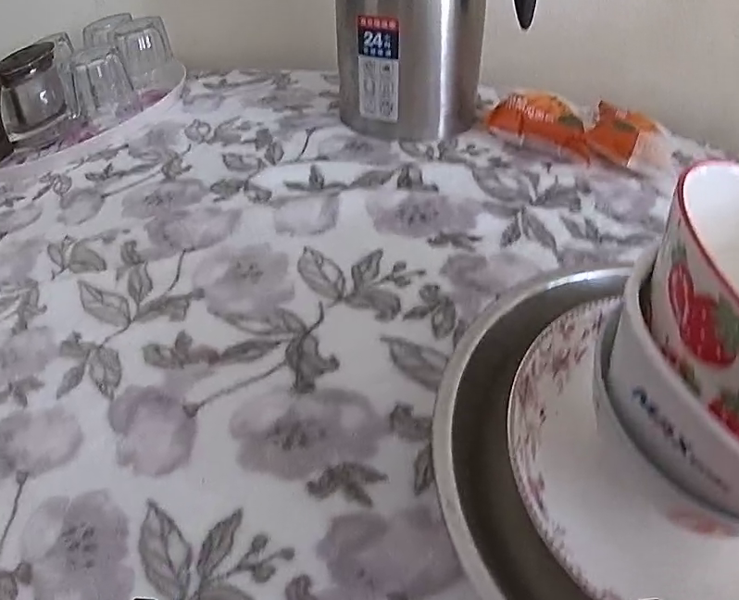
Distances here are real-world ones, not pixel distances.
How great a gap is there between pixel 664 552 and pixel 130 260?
369 millimetres

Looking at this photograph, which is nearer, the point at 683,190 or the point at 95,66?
the point at 683,190

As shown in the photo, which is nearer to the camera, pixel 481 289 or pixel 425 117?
pixel 481 289

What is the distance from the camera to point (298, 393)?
0.294 meters

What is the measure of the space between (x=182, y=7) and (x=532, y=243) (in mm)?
537

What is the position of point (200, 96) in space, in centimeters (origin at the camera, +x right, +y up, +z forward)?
(-18.7, 23.8, 59.7)

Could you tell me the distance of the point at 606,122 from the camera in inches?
17.90

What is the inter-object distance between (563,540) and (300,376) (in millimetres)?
164

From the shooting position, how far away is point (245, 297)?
34.8 centimetres

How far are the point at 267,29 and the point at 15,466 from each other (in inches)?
21.96

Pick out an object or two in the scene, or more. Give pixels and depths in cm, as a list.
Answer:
- floral plate [702, 590]: 18.0 cm
- steel plate [489, 534]: 18.0 cm
- white bowl [693, 451]: 14.4 cm
- small pot [30, 95]: 52.1 cm

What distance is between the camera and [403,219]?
0.397 m

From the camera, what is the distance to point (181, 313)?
341 mm

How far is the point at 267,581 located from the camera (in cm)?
22.0

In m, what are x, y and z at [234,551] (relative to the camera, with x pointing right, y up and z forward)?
(-0.062, -0.109, 0.230)

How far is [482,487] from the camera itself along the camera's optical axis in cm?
19.5

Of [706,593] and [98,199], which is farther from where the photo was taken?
[98,199]

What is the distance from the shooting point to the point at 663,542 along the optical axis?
0.201 m
